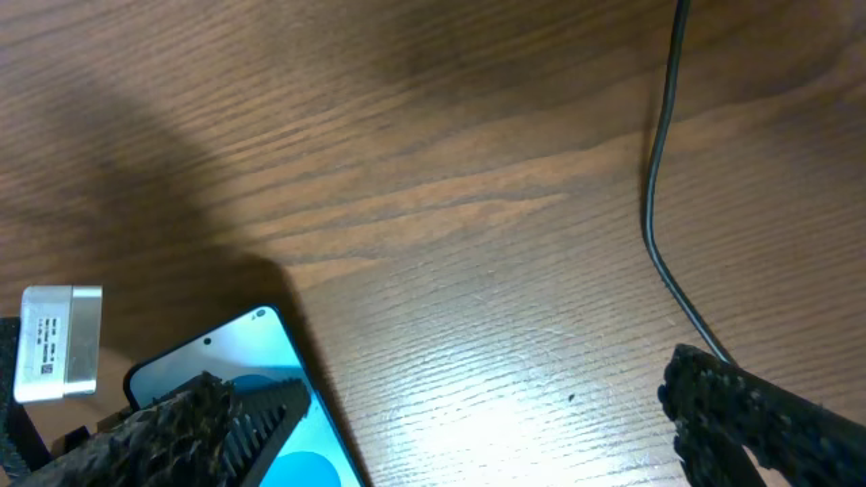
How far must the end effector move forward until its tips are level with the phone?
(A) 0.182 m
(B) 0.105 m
(B) 0.105 m

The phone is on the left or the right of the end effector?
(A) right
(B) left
(B) left

